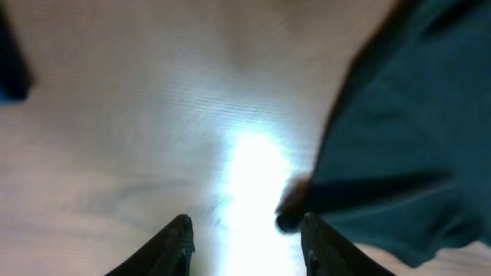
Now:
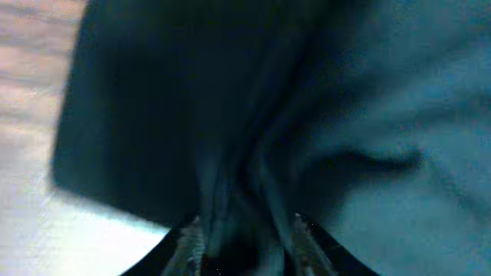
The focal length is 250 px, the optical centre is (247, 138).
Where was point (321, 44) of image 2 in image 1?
out of view
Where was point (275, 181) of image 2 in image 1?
out of view
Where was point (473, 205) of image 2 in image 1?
out of view
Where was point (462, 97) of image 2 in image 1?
out of view
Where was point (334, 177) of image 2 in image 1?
out of view
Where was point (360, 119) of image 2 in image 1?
out of view
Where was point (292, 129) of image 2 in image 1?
out of view
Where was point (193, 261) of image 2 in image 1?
on the gripper
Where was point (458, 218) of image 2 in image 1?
out of view
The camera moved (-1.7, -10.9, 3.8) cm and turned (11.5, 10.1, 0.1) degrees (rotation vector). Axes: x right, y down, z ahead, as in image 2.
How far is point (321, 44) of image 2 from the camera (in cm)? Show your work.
Match in image 1: out of view, so can't triangulate
Depth ~ 10.5 cm
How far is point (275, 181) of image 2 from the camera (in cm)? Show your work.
Match in image 1: out of view, so can't triangulate
Depth ~ 11.4 cm
